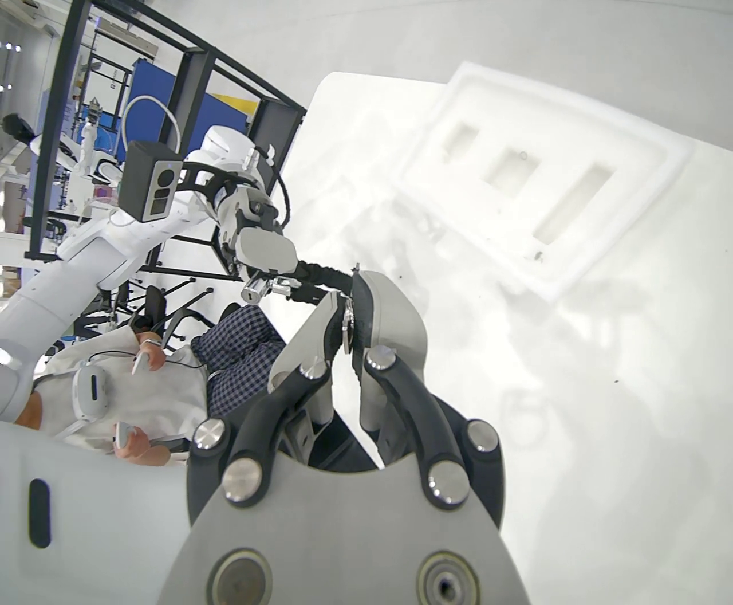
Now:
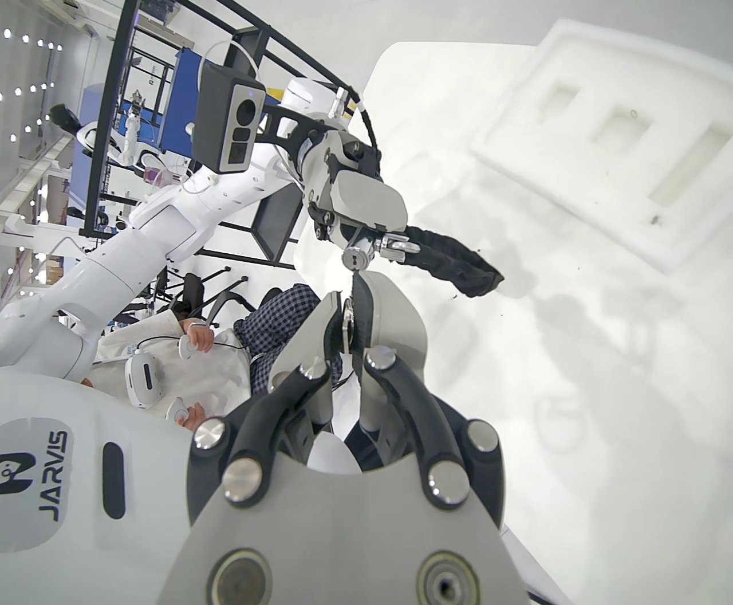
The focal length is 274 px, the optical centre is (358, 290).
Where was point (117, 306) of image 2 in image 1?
[50, 338]
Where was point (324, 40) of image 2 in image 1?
[284, 52]
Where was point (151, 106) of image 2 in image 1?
[112, 111]
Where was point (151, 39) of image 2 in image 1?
[113, 43]
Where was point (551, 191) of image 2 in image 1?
[454, 226]
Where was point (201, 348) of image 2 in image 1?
[150, 368]
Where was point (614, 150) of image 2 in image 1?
[506, 190]
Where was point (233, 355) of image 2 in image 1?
[188, 373]
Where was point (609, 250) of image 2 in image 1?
[504, 280]
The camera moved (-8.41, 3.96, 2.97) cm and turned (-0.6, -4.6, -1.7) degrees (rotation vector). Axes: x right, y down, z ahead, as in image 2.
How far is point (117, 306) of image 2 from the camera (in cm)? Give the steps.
Match in image 1: (50, 338)
Lens distortion: too large to triangulate
Estimated depth: about 41.3 cm
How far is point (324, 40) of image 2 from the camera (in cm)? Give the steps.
Match in image 1: (284, 52)
Lens distortion: too large to triangulate
Estimated depth: about 176.6 cm
